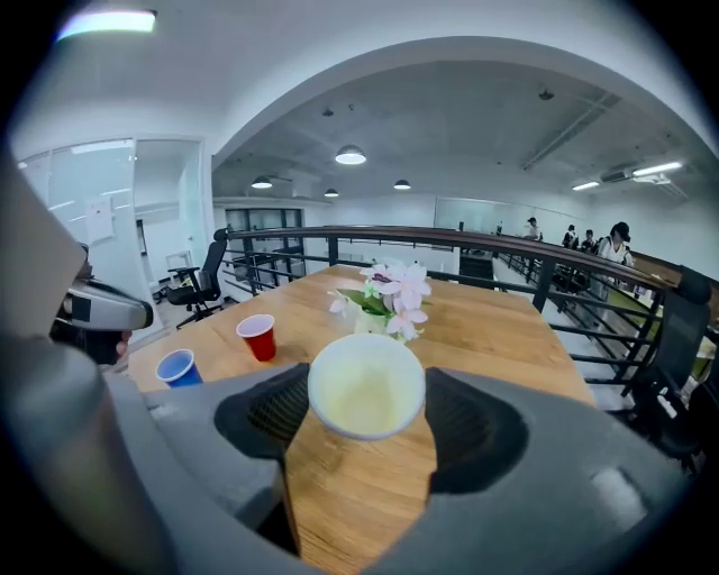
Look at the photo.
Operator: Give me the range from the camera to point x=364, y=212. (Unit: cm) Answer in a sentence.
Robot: From where the picture was taken, point x=364, y=212 is about 636.4 cm away.
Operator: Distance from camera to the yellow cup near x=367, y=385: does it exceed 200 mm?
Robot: no
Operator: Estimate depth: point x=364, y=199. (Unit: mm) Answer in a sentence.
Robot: The distance between the lens and point x=364, y=199 is 6106 mm.
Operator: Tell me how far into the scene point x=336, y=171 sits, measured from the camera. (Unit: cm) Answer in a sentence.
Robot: Along the camera's viewing axis, point x=336, y=171 is 531.1 cm out.
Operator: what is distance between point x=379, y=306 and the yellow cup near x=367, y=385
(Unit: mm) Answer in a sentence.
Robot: The vector from point x=379, y=306 to the yellow cup near x=367, y=385 has a length of 212 mm.
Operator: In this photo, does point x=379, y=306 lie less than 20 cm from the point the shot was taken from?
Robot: no
